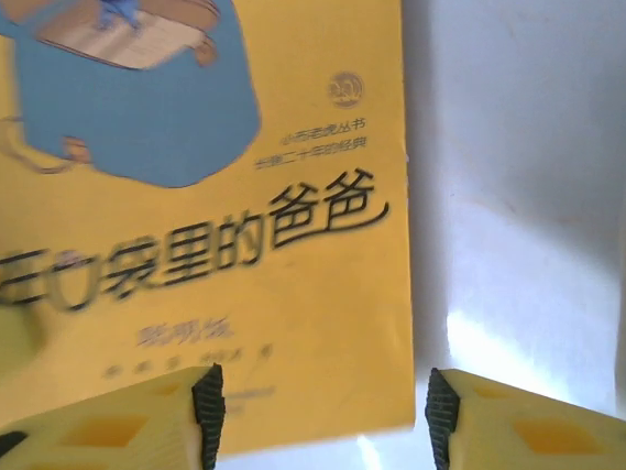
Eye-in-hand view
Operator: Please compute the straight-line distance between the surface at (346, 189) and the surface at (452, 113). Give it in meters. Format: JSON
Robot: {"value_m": 0.037}
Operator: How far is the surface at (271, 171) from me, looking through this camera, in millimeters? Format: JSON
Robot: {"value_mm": 127}
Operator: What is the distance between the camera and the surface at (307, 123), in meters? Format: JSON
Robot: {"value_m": 0.124}
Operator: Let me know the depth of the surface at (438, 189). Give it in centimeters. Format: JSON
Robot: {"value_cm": 13.0}
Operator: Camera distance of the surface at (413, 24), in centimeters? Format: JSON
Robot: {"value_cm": 12.2}
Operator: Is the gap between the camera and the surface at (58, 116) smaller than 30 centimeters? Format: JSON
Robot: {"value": true}
